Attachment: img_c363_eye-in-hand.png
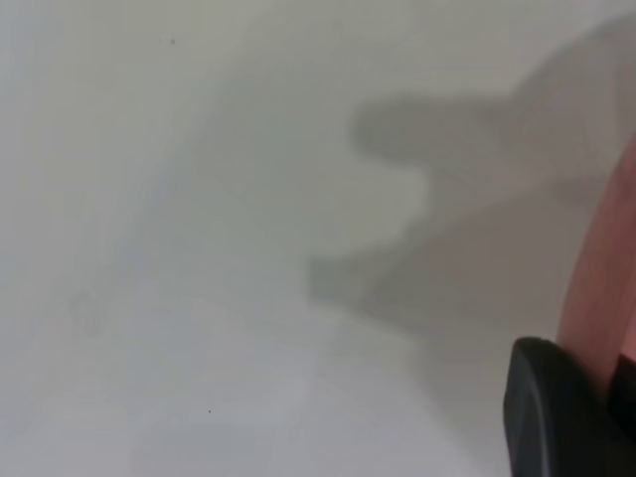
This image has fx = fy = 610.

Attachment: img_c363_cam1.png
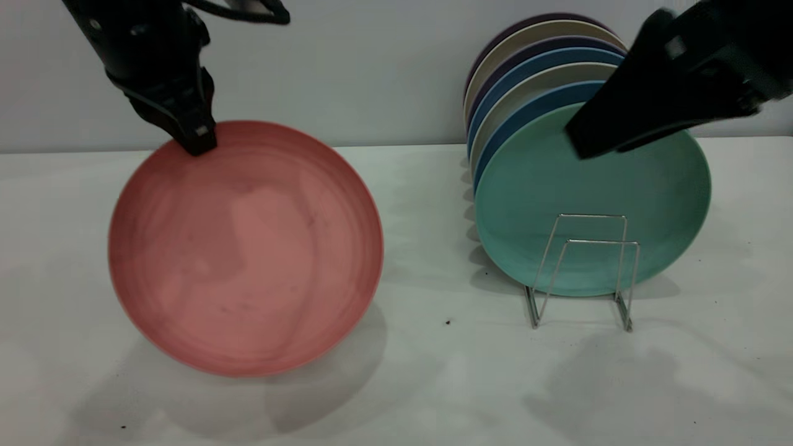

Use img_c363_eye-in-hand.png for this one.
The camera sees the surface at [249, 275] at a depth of 0.32 m.
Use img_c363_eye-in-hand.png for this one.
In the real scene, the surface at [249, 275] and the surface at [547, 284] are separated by 0.15 m, point to point.
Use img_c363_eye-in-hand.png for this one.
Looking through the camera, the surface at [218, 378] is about 0.34 m away.
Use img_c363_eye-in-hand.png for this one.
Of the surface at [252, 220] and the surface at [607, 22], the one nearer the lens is the surface at [607, 22].
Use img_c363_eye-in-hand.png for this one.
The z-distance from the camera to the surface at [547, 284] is 0.30 m.
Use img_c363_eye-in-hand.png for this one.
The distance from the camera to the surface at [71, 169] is 0.33 m.
